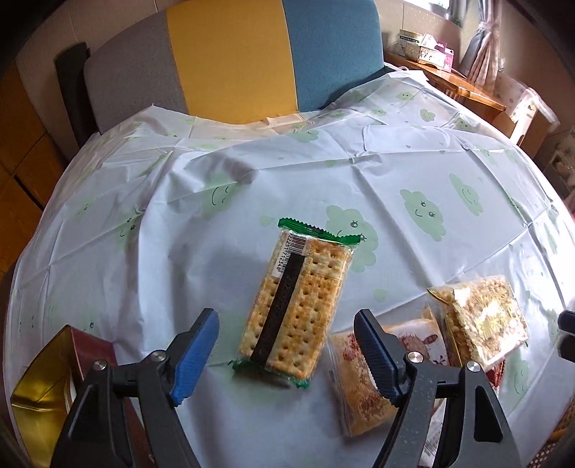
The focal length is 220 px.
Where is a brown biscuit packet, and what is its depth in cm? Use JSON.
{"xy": [363, 378], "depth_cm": 11.4}
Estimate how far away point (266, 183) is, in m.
0.212
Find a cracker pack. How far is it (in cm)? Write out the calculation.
Location: (298, 306)
Edges: (260, 287), (335, 312)
Size in the image = √((335 - 260)² + (312 - 287)²) = 79 px
Actual size ≈ 4.9 cm
Distance from the camera = focal length · actual size / size in the image = 220 · 4.9 / 79 = 13.6 cm
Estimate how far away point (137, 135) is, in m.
0.356
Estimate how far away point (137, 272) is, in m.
0.167
